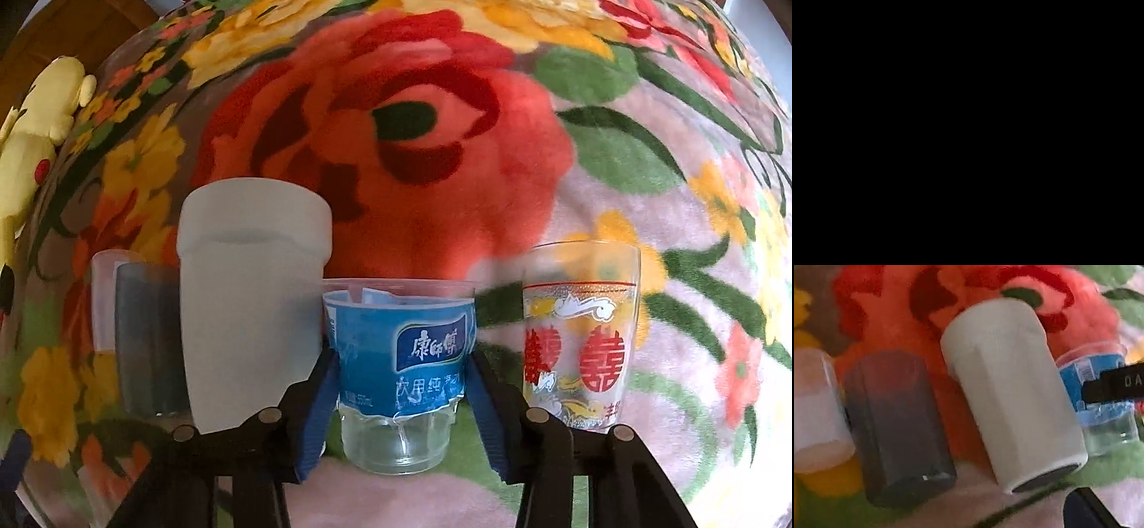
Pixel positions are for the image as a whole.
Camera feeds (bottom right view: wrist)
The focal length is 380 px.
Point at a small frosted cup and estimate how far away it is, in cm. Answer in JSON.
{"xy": [808, 413], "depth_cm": 22.5}
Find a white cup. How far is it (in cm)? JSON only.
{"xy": [1014, 396], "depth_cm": 22.2}
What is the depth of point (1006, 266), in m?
0.38
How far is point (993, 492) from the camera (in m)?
0.24
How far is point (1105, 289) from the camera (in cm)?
37.7
